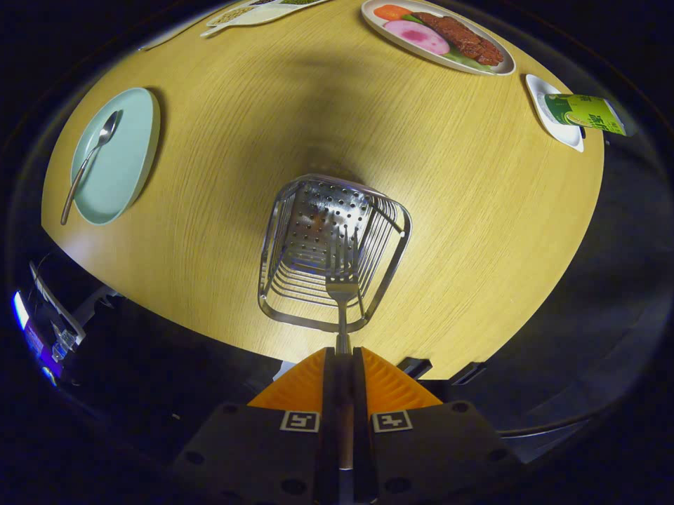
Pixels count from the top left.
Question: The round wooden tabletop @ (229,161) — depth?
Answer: 186 mm

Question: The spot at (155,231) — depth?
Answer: 211 mm

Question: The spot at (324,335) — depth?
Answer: 272 mm

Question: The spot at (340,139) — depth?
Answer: 183 mm

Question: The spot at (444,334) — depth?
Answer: 289 mm

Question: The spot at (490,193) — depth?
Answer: 206 mm

